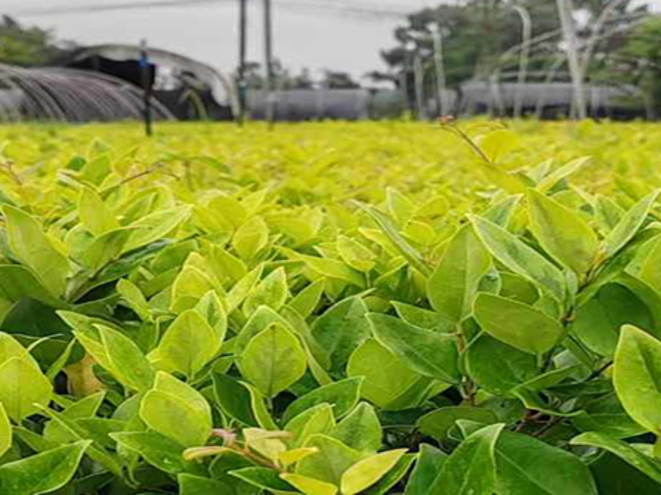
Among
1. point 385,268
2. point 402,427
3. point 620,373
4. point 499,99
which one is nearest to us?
point 620,373

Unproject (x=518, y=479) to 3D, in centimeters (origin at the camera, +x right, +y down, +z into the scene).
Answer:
(12, 15, 73)

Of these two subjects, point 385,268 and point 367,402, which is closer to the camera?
point 367,402

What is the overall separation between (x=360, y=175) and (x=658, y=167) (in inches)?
30.6

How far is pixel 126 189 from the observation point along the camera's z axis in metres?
1.37

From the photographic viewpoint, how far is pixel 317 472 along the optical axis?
0.66 m

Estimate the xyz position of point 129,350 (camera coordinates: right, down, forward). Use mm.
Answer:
(-152, 78, 812)

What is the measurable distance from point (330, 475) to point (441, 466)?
0.28 feet

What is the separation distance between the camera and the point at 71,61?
30493 millimetres

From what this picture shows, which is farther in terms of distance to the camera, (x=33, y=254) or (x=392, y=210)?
(x=392, y=210)

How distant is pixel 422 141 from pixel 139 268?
12.7 feet

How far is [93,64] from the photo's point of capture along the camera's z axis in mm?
30060

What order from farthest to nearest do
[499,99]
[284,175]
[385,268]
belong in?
[499,99], [284,175], [385,268]

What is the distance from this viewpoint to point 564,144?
3906mm

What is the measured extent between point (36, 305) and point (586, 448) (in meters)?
0.50

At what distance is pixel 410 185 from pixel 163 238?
125cm

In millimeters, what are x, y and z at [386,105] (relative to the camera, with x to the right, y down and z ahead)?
(1394, -3545, 27247)

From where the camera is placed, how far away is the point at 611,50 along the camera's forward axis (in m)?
17.7

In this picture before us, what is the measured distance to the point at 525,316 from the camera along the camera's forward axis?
0.76 m

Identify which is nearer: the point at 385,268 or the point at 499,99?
the point at 385,268

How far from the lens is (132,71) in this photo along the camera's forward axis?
29441 millimetres

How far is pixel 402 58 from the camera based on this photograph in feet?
91.8

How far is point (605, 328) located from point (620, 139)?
382cm
